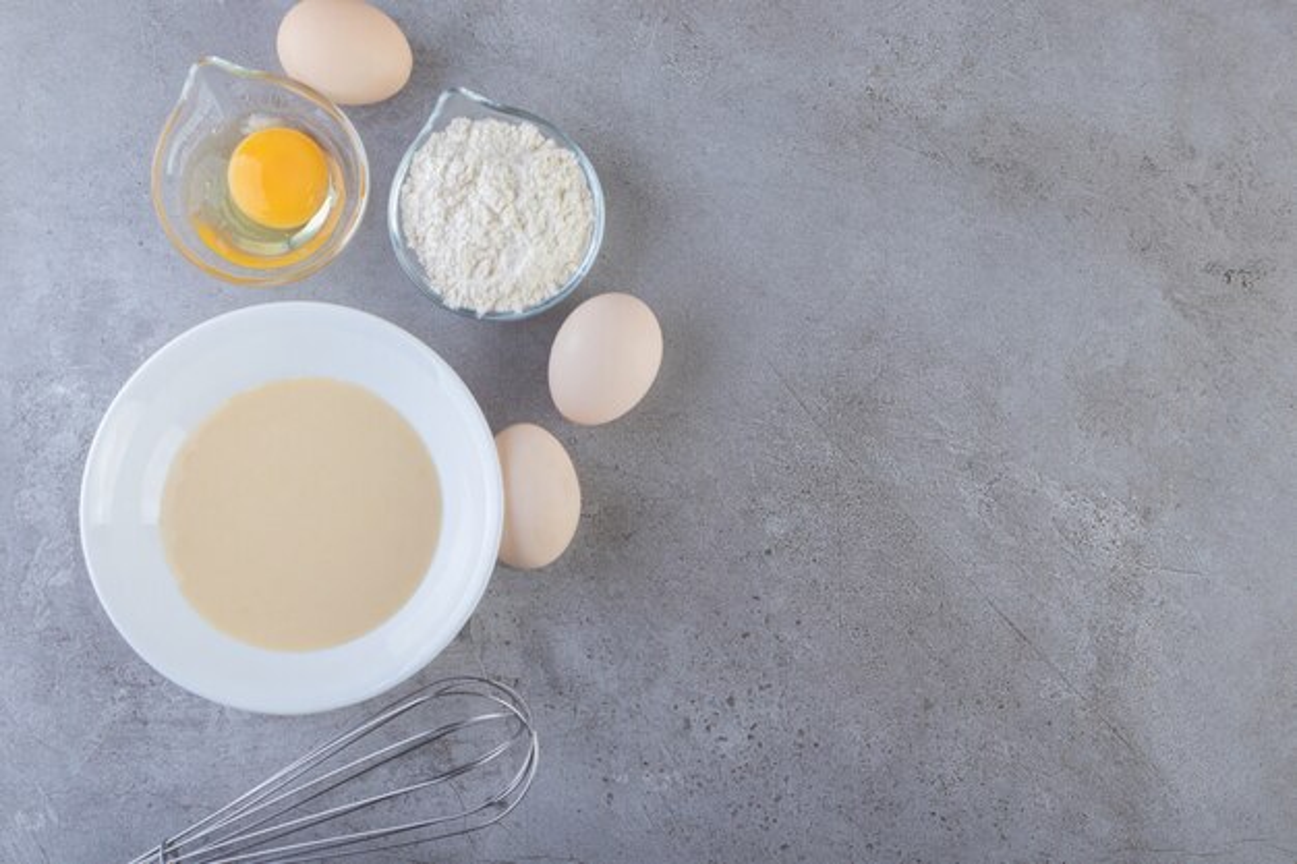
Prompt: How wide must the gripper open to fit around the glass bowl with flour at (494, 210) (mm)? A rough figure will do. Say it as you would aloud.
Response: eighty-eight millimetres

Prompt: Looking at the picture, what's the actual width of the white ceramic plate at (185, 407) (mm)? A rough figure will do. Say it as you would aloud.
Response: one hundred sixty-seven millimetres

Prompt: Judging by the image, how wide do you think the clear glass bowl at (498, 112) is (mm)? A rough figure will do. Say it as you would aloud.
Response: eighty-six millimetres

